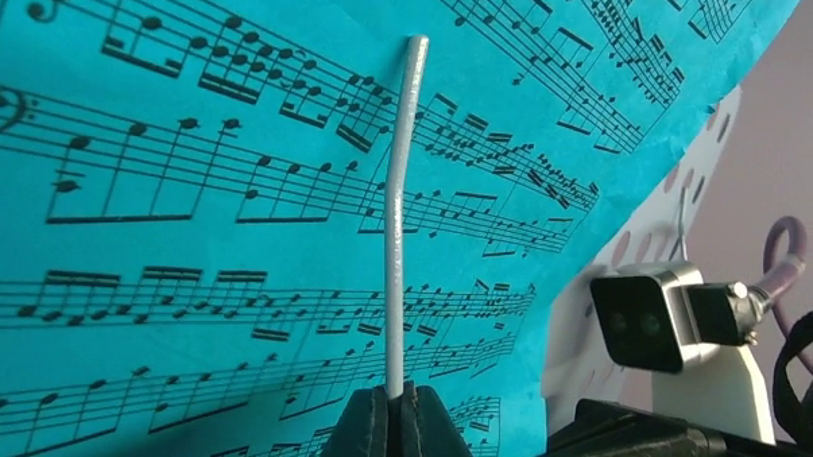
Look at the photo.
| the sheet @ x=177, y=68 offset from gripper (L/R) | Left by 27 mm. |
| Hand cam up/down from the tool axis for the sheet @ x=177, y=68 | Up. |
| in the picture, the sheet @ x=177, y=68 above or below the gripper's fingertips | Above. |
